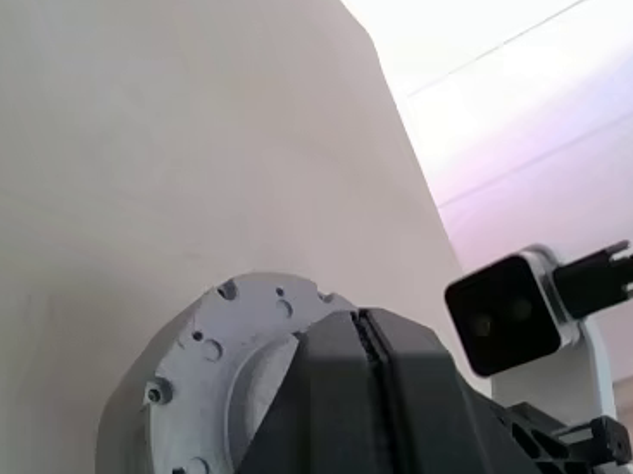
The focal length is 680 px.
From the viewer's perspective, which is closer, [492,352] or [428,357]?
[428,357]

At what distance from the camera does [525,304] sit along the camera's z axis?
0.249 m

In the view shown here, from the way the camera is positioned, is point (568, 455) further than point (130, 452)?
Yes

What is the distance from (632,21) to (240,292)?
971 millimetres

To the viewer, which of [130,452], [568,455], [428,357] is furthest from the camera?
[568,455]

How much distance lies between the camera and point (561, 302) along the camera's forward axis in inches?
9.80

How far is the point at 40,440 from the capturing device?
6.70 inches

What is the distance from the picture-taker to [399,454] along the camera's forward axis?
0.207ft

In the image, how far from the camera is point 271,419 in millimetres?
72

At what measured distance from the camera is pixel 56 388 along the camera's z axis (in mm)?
183

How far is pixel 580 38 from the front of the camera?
99.0 centimetres

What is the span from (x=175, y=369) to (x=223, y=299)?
27mm

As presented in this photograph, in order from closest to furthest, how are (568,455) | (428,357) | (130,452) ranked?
(428,357) < (130,452) < (568,455)

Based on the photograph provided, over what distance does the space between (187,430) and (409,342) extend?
80 mm

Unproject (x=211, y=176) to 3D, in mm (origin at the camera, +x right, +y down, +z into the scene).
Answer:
(-51, -29, 331)

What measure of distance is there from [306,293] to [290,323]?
0.019 metres

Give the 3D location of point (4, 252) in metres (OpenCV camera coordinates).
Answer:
(-0.091, 0.005, 0.193)

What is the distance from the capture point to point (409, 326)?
3.55 inches

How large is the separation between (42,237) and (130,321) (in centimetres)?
4.0

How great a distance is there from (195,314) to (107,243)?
0.291 ft

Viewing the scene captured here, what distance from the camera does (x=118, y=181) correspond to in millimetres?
259

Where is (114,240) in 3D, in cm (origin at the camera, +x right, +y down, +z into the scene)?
(-7.2, 0.1, 24.0)
